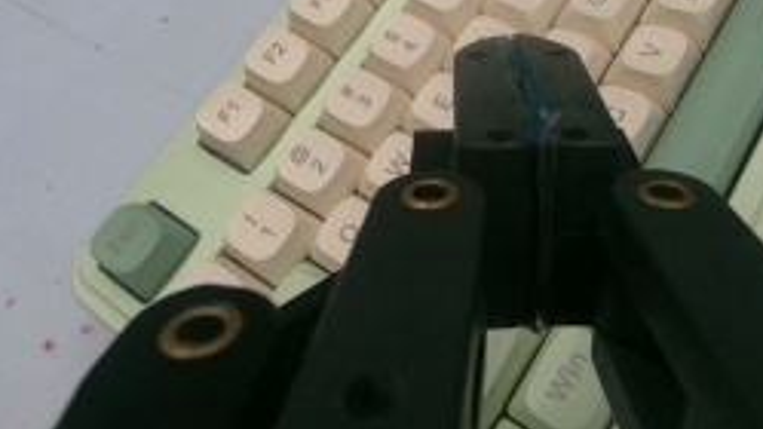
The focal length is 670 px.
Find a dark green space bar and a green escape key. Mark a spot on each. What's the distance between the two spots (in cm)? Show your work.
Dark green space bar: at (761, 32), depth ≈ 15.1 cm
Green escape key: at (142, 240), depth ≈ 15.3 cm
Gap across the image ≈ 15.0 cm
Depth gap = 15.3 − 15.1 = 0.2 cm
Distance = √(gap across the image² + depth gap²) = √(15.0² + 0.2²) = 15.0 cm
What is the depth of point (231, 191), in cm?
16.5
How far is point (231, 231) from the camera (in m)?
0.151
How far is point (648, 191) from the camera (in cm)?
7.5
